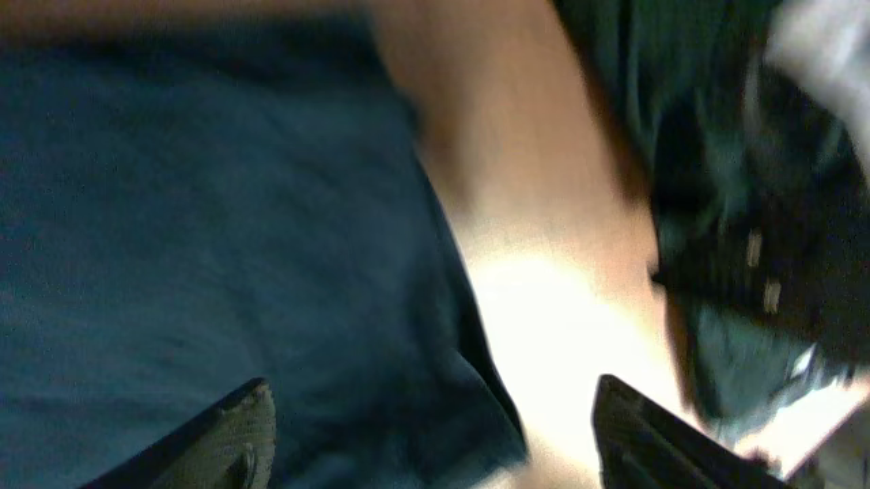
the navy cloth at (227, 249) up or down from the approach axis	down
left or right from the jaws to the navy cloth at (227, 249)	left
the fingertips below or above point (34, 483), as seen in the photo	above
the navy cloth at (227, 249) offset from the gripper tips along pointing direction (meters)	0.13
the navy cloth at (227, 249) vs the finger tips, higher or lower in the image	higher
